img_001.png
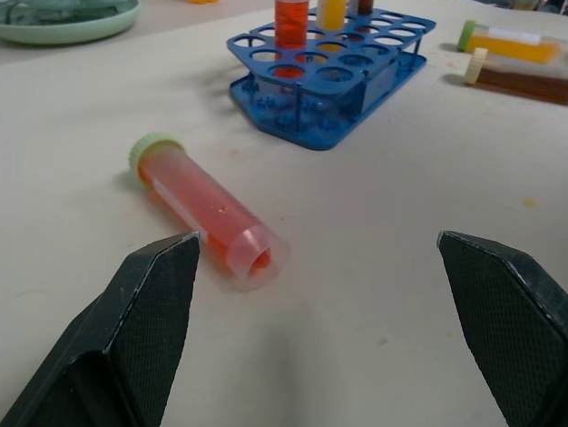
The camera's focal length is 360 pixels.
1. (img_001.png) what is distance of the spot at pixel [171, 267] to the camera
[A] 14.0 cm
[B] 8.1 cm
[B] 8.1 cm
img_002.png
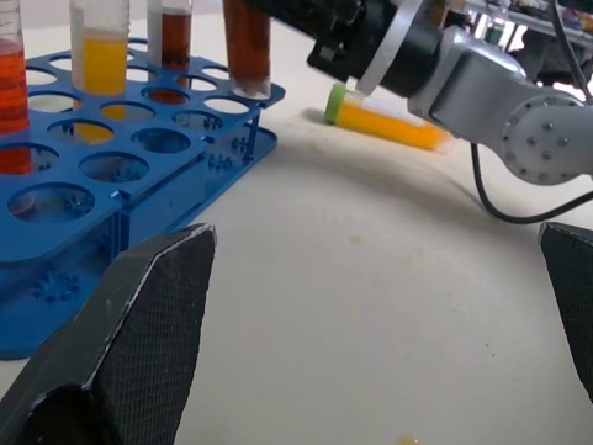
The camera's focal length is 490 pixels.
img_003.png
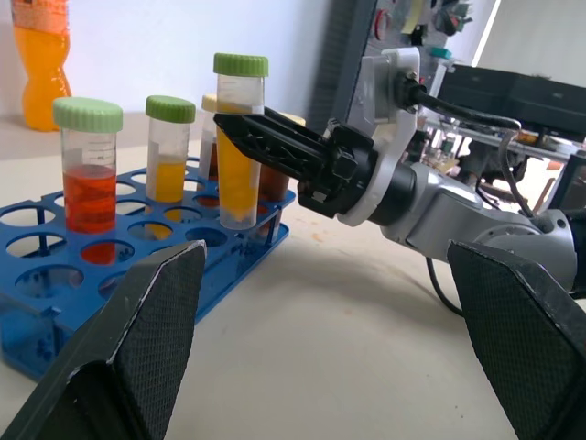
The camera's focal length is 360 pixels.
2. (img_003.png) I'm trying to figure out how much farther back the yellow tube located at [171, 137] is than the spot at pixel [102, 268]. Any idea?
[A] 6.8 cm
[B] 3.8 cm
[A] 6.8 cm
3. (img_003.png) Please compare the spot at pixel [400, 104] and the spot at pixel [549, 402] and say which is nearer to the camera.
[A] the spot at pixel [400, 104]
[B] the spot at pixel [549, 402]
[B] the spot at pixel [549, 402]
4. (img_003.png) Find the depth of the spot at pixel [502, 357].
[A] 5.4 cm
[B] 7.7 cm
[B] 7.7 cm
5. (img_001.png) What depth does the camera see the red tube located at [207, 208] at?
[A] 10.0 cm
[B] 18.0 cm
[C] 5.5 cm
[B] 18.0 cm
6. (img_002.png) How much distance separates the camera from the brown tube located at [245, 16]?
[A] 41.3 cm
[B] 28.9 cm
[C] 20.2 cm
[B] 28.9 cm
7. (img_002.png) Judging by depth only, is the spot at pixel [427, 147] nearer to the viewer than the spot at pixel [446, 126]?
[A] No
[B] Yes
[A] No
